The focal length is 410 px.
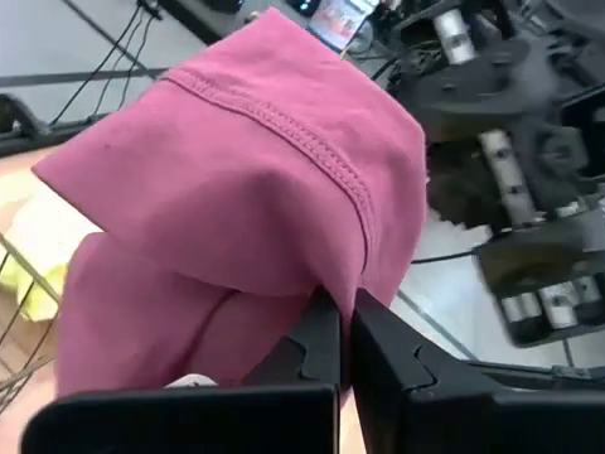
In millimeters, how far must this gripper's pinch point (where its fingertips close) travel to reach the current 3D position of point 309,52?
69

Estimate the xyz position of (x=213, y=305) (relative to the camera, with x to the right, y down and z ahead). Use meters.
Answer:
(-0.023, 0.020, 0.105)

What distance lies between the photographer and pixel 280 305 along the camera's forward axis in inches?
3.99

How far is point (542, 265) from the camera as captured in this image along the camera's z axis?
200 mm

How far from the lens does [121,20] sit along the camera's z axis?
122.30 inches

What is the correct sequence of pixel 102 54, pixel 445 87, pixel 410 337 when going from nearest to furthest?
pixel 410 337 → pixel 445 87 → pixel 102 54

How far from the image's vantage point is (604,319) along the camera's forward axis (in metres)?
0.200

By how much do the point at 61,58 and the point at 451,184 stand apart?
276.4cm

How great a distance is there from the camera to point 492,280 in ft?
0.687

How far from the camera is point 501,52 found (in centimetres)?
19.5

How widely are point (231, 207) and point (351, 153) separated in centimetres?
3.1

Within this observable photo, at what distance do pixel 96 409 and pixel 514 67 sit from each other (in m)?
0.217

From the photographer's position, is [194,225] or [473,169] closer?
[194,225]

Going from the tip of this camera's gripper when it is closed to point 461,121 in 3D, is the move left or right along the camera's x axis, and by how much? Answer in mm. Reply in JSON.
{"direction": "right", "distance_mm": 65}

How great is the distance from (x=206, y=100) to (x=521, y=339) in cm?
20.3

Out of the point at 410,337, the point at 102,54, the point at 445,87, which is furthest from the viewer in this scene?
the point at 102,54

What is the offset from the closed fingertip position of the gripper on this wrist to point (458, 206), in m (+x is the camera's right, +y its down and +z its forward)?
(0.078, -0.032, 0.123)

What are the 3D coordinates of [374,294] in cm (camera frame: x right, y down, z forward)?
(1.9, 1.8, 10.8)

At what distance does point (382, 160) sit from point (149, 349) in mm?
78

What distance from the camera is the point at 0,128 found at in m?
0.509

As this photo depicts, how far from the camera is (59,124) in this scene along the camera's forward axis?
1.846 ft

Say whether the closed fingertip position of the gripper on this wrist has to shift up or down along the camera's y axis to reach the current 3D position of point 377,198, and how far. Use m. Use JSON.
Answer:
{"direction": "up", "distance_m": 0.027}

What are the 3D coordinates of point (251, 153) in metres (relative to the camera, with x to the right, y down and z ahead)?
(-0.011, -0.016, 0.090)

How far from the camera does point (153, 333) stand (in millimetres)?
107

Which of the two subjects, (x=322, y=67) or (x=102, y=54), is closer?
(x=322, y=67)

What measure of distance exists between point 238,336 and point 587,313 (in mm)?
187

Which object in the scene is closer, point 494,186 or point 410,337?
point 410,337
